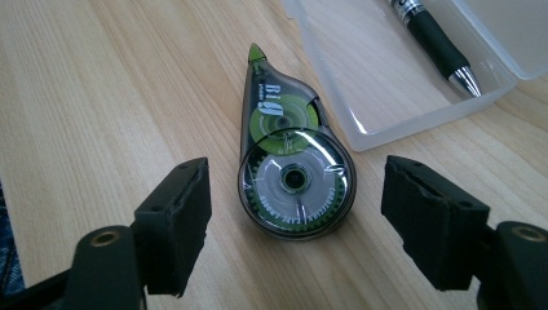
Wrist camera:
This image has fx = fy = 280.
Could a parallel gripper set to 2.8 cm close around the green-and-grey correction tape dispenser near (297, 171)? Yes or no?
no
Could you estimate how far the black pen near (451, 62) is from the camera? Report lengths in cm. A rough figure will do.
13 cm
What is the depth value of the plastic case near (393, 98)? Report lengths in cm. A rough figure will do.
14 cm
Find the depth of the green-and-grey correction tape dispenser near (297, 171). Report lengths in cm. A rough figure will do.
12 cm
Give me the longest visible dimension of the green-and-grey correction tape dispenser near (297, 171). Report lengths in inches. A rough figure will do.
3 in
